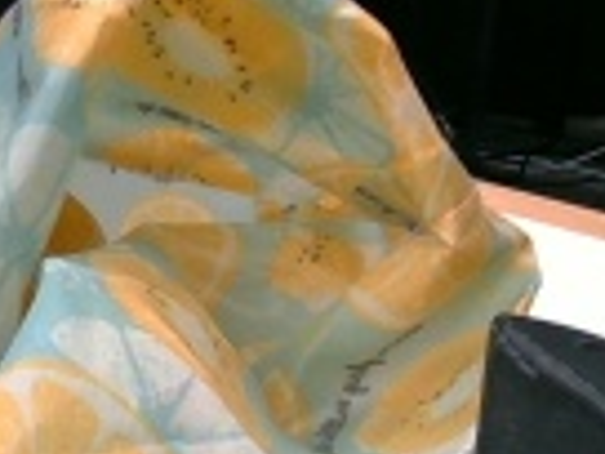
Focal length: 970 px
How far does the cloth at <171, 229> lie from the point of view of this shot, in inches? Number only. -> 7.5
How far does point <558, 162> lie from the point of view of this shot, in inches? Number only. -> 83.1
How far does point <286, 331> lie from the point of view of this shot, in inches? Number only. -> 8.0
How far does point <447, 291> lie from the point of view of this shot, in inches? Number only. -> 8.4
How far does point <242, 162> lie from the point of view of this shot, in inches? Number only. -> 7.8
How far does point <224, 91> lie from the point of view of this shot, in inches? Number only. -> 7.6
